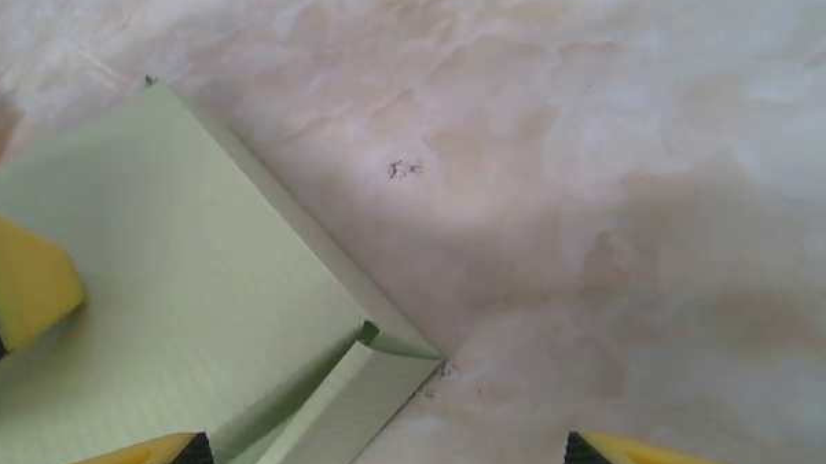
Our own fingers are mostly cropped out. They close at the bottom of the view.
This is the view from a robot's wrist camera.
(1) Report the distance the paper box at pixel (228, 324) lies ahead of the fingertips along the gripper's heading. Give it in inches. No need to be exact. Number only.
Solution: 2
